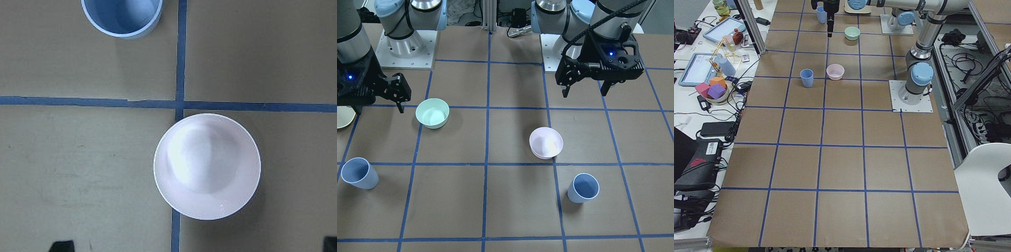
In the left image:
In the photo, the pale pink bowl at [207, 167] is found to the right of the gripper.
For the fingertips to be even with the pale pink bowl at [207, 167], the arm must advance 31.8 centimeters.
